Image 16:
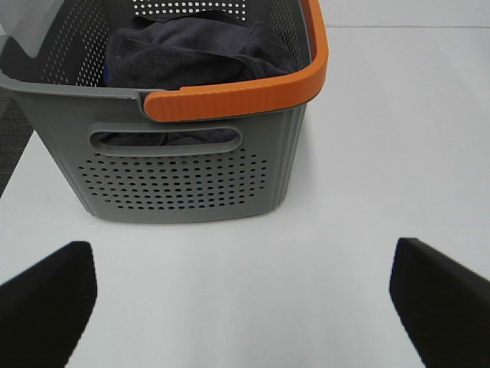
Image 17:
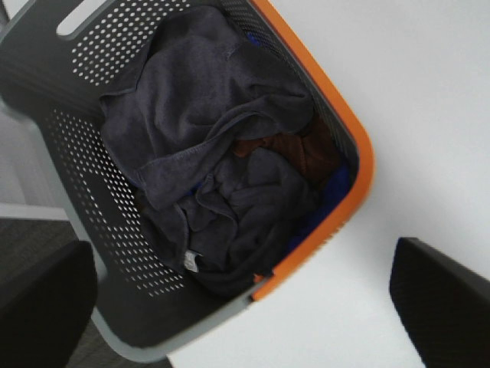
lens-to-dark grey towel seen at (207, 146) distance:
37.1 cm.
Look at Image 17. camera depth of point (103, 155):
49.8 cm.
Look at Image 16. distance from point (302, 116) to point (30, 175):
33.7 cm.
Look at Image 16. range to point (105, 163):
32.7 cm.
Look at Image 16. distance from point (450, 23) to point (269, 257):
58.3 cm.
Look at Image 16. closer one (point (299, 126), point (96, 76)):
Point (299, 126).
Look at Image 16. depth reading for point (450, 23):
69.2 cm.
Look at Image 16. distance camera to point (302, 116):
32.1 cm.
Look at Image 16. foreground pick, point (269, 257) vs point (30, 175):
Point (269, 257).
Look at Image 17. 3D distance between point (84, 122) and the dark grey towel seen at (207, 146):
22.4 cm.
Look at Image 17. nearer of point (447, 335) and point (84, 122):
Point (447, 335).
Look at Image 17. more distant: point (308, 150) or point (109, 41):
Point (109, 41).
